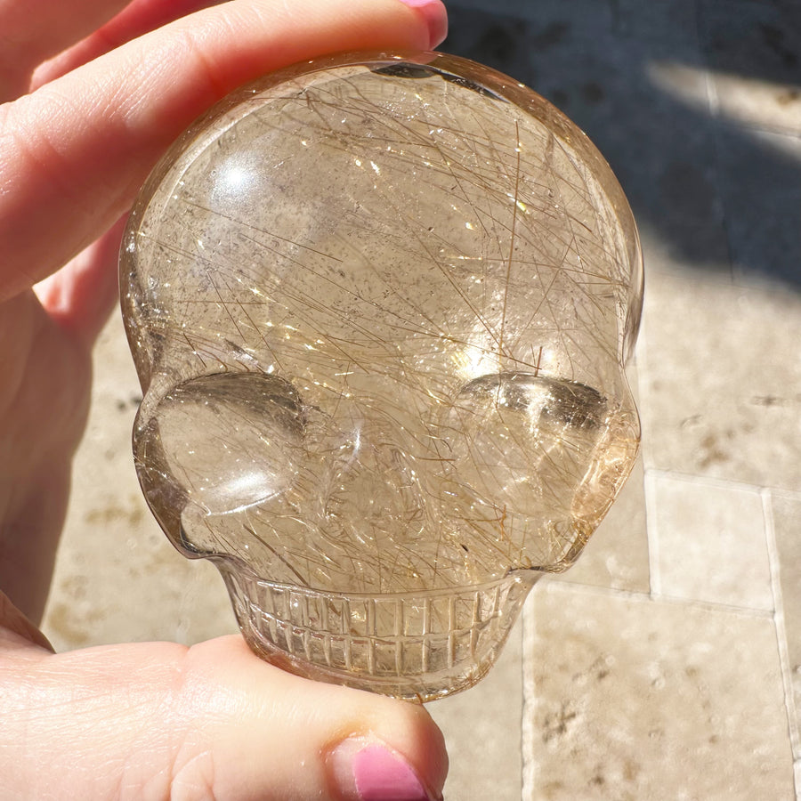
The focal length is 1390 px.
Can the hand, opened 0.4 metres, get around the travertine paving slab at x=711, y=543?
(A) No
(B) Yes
B
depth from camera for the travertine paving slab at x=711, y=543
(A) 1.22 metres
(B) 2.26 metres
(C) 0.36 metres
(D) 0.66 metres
B
